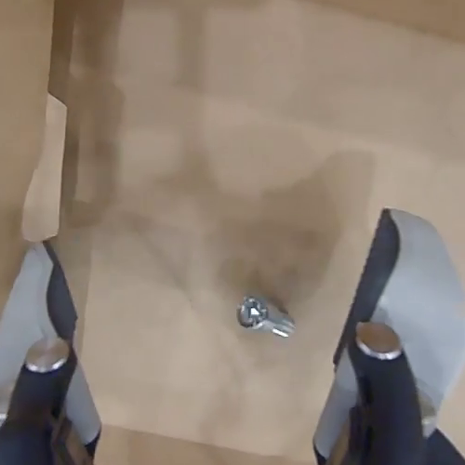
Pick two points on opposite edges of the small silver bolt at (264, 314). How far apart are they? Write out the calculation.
Physical span ≈ 1.9 cm
Opposite edges: (237, 309), (293, 321)
Apparent span = √((293 − 237)² + (321 − 309)²) = 57 px
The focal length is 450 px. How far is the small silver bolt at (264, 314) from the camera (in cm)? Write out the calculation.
Distance = focal length × physical span ÷ apparent span = 450 × 1.9 ÷ 57 = 15.0 cm
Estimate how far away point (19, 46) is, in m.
0.09
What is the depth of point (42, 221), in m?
0.11
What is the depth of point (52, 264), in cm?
11.2
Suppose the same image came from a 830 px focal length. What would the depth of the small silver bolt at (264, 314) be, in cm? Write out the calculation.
Distance = focal length × physical span ÷ apparent span = 830 × 1.9 ÷ 57 = 27.7 cm
